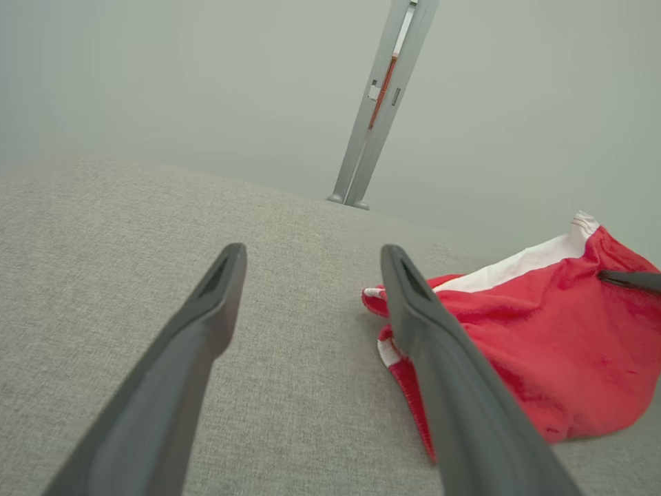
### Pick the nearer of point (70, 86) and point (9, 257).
point (9, 257)

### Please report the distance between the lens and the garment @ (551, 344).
11.7 inches

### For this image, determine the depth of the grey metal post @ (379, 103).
27.4 inches

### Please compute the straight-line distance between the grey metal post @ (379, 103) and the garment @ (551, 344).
22.0 inches

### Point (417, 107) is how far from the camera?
27.7 inches

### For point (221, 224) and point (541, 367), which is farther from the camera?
point (221, 224)

